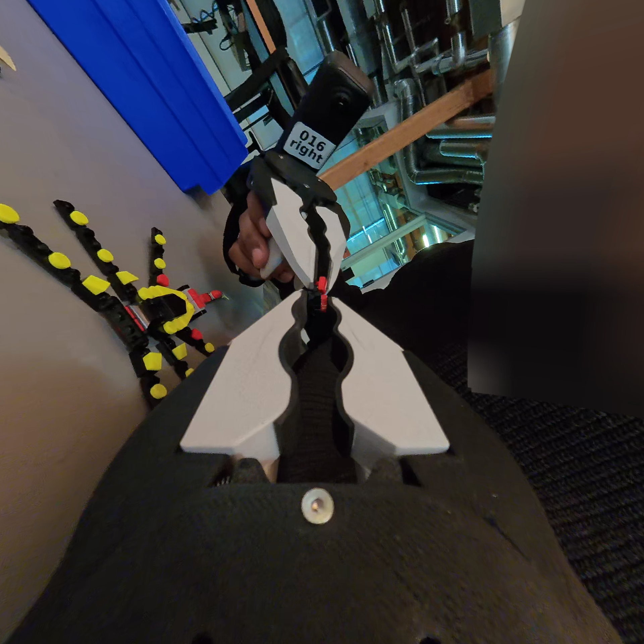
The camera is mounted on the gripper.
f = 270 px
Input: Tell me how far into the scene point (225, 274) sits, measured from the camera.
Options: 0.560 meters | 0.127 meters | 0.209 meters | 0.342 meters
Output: 0.342 meters
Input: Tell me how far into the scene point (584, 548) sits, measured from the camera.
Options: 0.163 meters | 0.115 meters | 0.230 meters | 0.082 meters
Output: 0.115 meters
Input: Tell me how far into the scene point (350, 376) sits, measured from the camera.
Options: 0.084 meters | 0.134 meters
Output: 0.084 meters
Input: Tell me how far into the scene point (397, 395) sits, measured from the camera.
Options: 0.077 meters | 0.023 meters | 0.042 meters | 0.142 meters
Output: 0.077 meters
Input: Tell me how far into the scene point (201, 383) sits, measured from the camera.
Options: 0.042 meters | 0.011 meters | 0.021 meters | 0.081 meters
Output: 0.081 meters
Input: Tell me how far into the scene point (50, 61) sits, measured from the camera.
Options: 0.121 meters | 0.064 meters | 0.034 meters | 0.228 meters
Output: 0.228 meters
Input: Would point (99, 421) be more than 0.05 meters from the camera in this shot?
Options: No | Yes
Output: Yes
